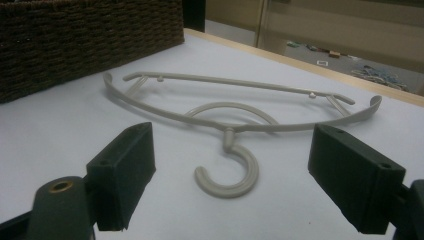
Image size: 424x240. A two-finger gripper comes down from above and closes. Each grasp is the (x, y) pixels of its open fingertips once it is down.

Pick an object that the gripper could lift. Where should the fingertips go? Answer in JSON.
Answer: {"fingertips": [[350, 112], [370, 124]]}

